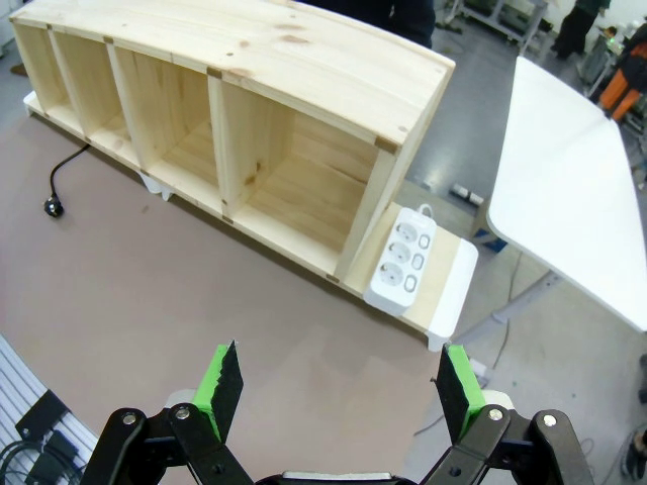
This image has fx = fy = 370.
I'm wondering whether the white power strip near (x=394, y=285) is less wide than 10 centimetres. yes
